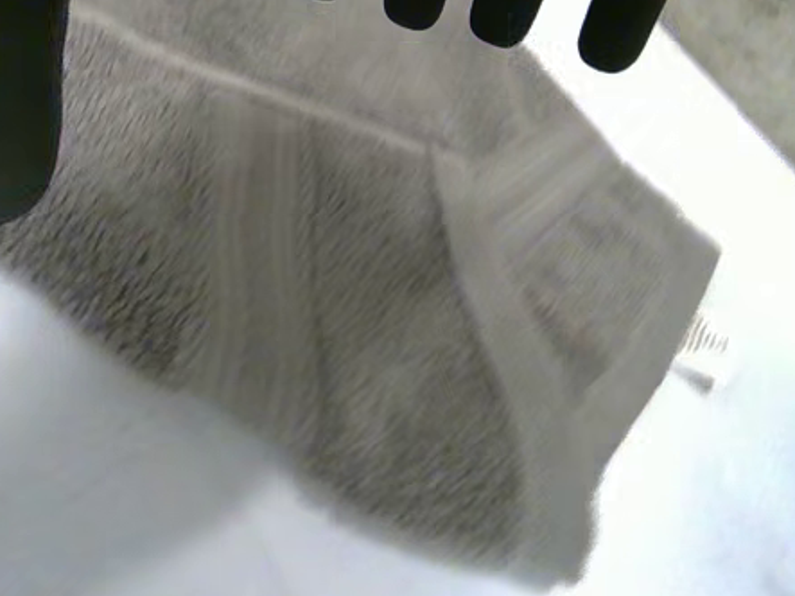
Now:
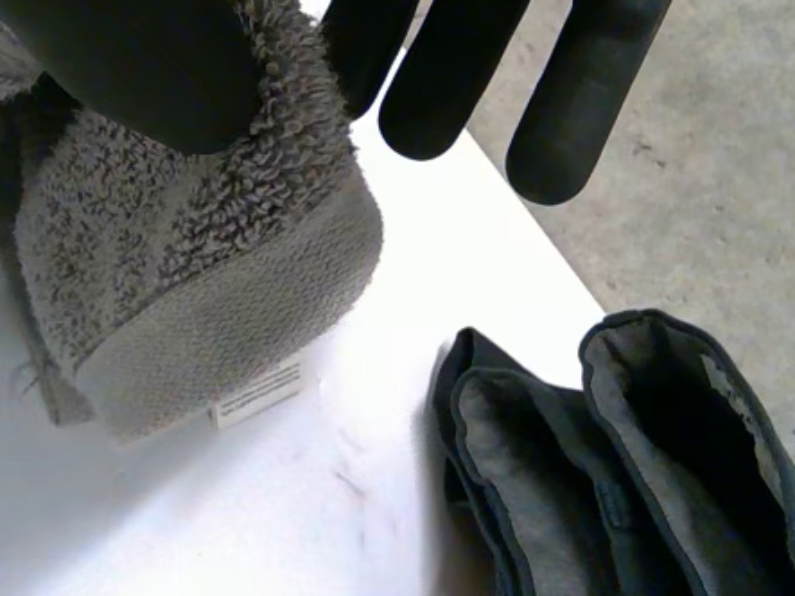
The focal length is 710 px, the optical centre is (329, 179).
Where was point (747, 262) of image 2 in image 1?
out of view
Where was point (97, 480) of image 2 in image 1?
[551, 580]
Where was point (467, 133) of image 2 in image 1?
[791, 168]
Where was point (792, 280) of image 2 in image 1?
out of view
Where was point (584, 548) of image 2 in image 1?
out of view
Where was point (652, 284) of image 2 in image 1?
out of view
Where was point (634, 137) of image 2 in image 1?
out of view
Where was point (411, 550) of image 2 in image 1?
out of view
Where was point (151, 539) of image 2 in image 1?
out of view
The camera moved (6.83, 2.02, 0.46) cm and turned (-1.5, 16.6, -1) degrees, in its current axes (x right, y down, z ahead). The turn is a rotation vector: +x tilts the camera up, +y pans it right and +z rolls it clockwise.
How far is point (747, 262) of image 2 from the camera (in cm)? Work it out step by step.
Match in image 1: out of view, so can't triangulate
Depth by eye ≈ 54.9 cm
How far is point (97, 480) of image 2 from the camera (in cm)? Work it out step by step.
Match in image 1: (551, 580)
Lens distortion: small
With the camera's turn undone = (551, 580) rotated by (1.5, -16.6, 1) degrees = (331, 541)
Shift in x = 331 - 97 = 234 px
Pixels from centre = 331 - 329 = 2 px
Depth = (focal length * move right - pixels from centre * move ahead) / shift = (710 * 6.83 - 2 * 0.46) / 234 = (4849.3 - 0.92) / 234 = 4848.38 / 234 = 20.7 cm
